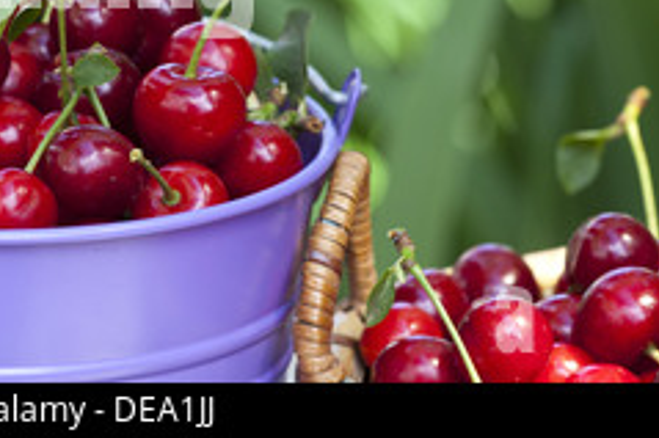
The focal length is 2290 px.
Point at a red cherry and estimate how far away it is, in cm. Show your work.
Location: (188, 114)
Opposite edges: (133, 114), (246, 111)
Size in pixels = √((246 − 133)² + (114 − 111)²) = 113 px
Physical size ≈ 2.3 cm
Depth = focal length × physical size / size in pixels = 2290 × 2.3 / 113 = 46.6 cm
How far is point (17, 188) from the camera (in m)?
0.44
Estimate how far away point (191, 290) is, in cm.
45.1
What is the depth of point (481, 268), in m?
0.53
